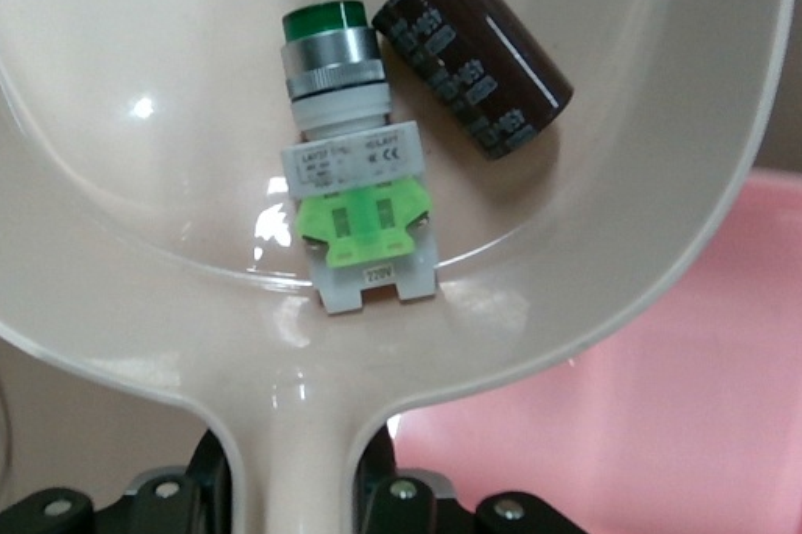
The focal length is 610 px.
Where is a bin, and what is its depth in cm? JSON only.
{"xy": [674, 447], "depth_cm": 37.6}
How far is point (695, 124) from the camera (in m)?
0.169
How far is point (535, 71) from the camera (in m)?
0.180
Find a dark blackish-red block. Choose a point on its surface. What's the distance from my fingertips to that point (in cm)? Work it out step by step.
Where the fingertips would meet: pixel (299, 465), depth ≈ 16.4 cm
Dark blackish-red block: pixel (476, 50), depth ≈ 18.0 cm
Forward = object depth − fingertip depth = 18.0 − 16.4 = 1.6 cm
Right of the fingertips ≈ 5.2 cm
Down from the fingertips ≈ -11.8 cm
Distance = √(forward² + right² + down²) = √(1.6² + 5.2² + (-11.8)²) = 13.0 cm
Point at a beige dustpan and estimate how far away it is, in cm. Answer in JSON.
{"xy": [116, 91], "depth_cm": 20.5}
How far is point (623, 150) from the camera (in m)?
0.188
